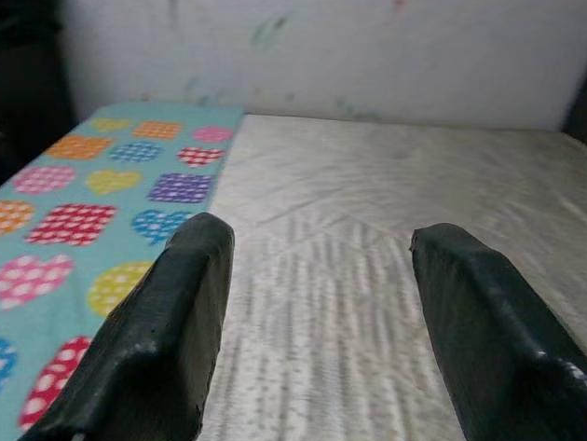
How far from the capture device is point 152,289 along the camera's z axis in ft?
0.211

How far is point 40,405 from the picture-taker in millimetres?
459

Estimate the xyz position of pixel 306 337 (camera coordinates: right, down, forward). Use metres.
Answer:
(0.019, 0.176, 0.570)

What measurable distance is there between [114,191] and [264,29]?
30.22 inches

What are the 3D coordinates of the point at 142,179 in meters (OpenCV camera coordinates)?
(-0.372, -0.100, 0.932)

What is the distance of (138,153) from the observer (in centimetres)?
104.1

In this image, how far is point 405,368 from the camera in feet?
1.757

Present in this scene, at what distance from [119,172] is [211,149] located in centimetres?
26.1

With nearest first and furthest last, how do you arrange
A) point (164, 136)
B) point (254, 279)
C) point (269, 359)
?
point (269, 359)
point (254, 279)
point (164, 136)

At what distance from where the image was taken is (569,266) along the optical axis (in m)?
0.768

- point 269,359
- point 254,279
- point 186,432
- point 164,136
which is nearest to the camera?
point 186,432

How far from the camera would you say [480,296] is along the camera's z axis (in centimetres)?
6.9

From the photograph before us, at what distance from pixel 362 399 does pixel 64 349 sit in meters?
0.412

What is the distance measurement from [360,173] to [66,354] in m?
0.781

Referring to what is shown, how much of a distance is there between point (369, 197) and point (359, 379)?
1.679ft

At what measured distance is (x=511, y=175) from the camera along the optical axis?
110.5 cm

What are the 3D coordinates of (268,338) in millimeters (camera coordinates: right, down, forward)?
(-37, 175, 564)

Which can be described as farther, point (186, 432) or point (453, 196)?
point (453, 196)

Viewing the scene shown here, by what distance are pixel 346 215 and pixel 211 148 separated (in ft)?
1.572

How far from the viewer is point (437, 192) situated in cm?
98.2

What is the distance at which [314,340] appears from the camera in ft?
1.856

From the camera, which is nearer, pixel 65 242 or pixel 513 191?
pixel 65 242

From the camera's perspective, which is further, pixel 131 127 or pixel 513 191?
pixel 131 127
